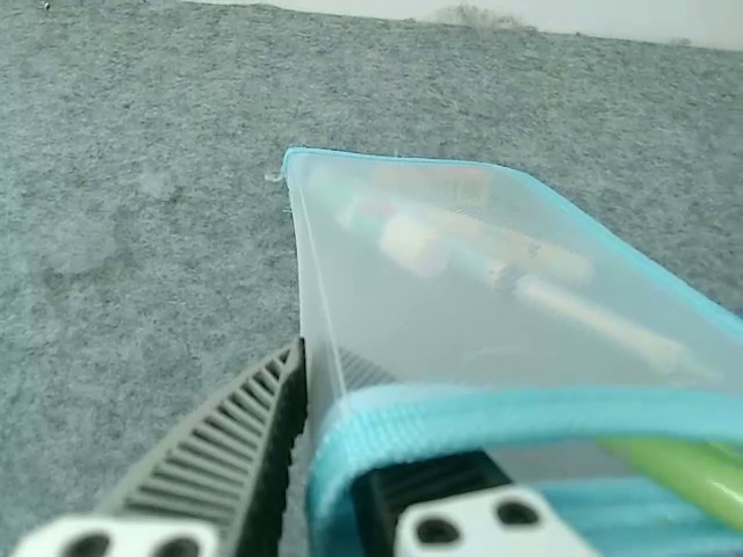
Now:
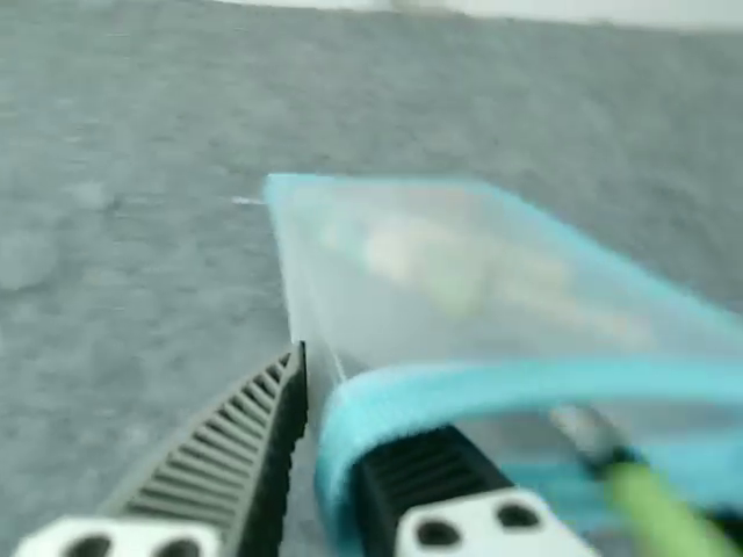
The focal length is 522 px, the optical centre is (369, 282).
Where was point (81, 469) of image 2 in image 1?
[126, 462]
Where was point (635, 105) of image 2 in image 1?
[713, 123]
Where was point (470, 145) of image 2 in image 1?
[539, 156]
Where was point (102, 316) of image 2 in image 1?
[156, 306]
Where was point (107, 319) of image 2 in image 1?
[161, 310]
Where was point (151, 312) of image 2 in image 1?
[206, 306]
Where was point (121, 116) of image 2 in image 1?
[185, 113]
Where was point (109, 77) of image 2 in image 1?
[176, 75]
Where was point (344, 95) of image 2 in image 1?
[408, 102]
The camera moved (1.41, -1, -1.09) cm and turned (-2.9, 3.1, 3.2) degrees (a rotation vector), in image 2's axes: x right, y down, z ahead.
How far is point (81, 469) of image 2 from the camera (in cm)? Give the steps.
Match in image 1: (126, 462)
Lens distortion: small
Without the rotation = (126, 462) rotated by (2.9, -3.1, -3.2) degrees = (105, 451)
Disparity in x = 105 - 81 = 24 px
Pixels from centre = 105 - 369 = -264 px
Depth = (focal length · move right - pixels from centre · move ahead) / disparity = (522 · 1.41 - (-264) · (-1.09)) / 24 = (736.02 - 287.76) / 24 = 448.26 / 24 = 18.7 cm
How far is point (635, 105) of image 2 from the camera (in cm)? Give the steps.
Match in image 1: (713, 123)
Lens distortion: small
Without the rotation = (713, 123) rotated by (2.9, -3.1, -3.2) degrees = (670, 81)
Disparity in x = 670 - 635 = 35 px
Pixels from centre = 670 - 369 = 301 px
Depth = (focal length · move right - pixels from centre · move ahead) / disparity = (522 · 1.41 - 301 · (-1.09)) / 35 = (736.02 - (-328.09)) / 35 = 1064.11 / 35 = 30.4 cm
